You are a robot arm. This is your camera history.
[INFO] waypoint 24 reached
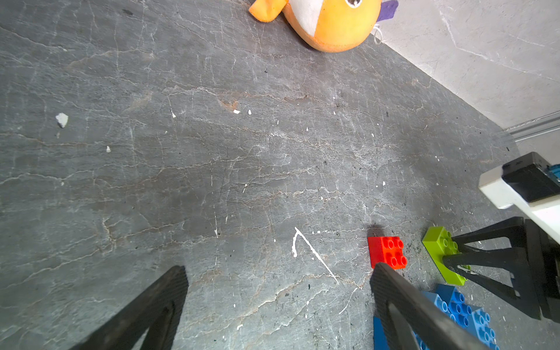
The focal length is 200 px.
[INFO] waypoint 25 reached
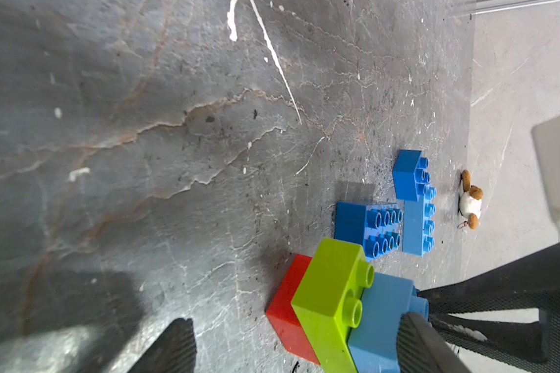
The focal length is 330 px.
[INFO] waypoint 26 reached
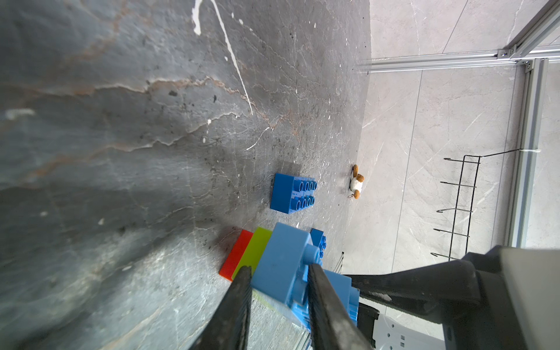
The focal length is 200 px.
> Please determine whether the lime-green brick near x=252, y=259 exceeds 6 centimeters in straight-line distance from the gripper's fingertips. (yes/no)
No.
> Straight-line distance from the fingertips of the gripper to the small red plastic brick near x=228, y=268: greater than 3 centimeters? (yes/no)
Yes.
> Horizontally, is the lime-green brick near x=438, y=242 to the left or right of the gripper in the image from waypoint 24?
right
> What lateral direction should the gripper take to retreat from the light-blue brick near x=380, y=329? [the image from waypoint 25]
left
